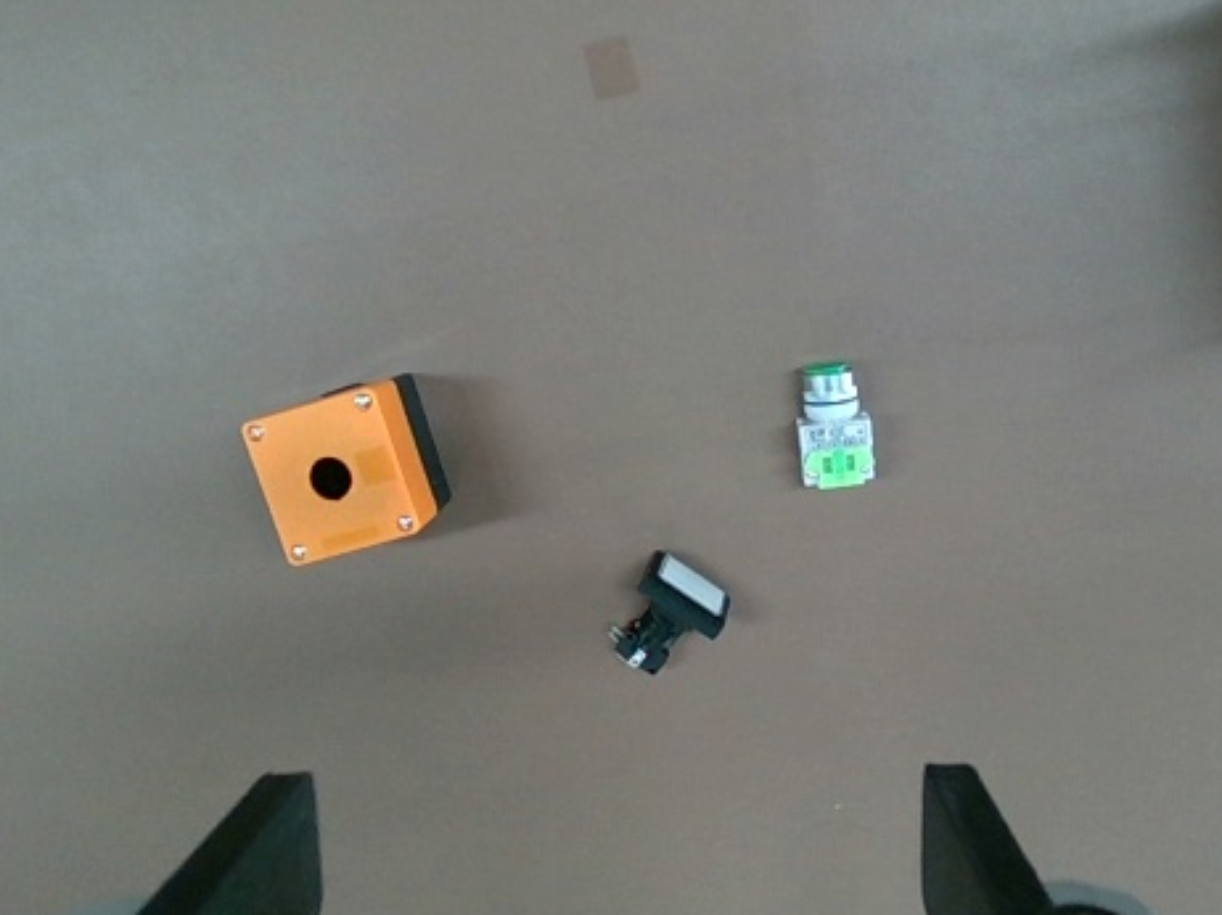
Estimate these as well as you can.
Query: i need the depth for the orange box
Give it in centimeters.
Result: 50.1 cm
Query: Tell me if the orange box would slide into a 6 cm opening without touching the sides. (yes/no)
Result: No
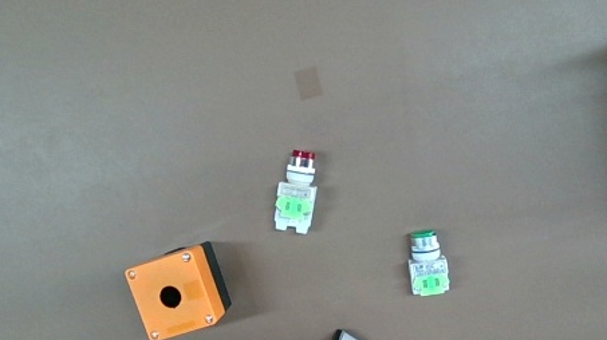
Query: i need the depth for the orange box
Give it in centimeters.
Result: 49.7 cm
